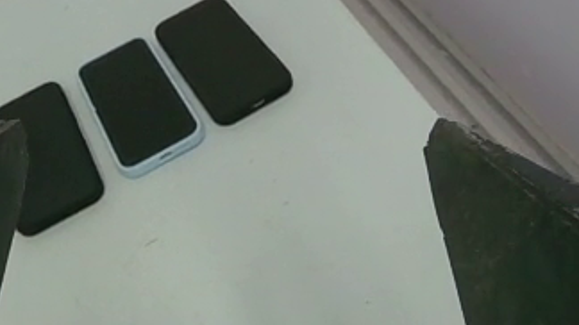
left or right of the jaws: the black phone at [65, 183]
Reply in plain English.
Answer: To bring the tool in line with the black phone at [65, 183], nudge it left.
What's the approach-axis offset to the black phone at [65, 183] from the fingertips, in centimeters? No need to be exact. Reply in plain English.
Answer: In the gripper's forward direction, the gap from the tips to the black phone at [65, 183] measures 19 centimeters.
